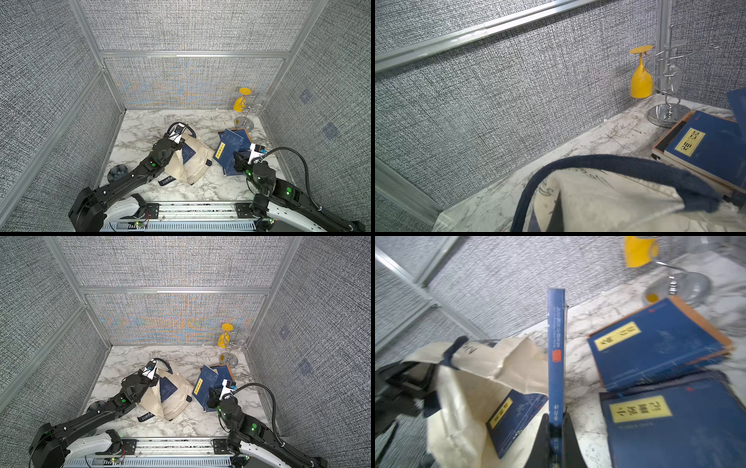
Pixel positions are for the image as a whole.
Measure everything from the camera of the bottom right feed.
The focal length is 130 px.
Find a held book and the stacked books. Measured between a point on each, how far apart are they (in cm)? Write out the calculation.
Held book: at (556, 356), depth ~ 7.3 cm
Stacked books: at (655, 348), depth ~ 25.1 cm
Gap across the image ~ 19.3 cm
Depth gap = 25.1 - 7.3 = 17.8 cm
Straight-line distance = sqrt(gap across the image**2 + depth gap**2) = sqrt(19.3**2 + 17.8**2) = 26.3 cm
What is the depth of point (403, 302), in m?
0.595
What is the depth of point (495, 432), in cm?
40.5
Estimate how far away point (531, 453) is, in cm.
6.2
